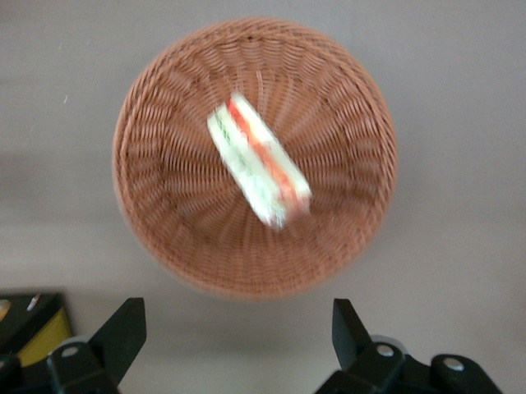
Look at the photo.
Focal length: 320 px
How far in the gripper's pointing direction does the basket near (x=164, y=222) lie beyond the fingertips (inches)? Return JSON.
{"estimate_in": 8}
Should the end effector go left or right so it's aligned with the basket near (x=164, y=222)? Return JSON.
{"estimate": "left"}
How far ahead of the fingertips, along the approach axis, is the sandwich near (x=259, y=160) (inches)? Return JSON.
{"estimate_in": 5}
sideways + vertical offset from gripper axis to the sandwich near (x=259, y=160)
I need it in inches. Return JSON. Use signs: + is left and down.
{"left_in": 0, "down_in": -3}
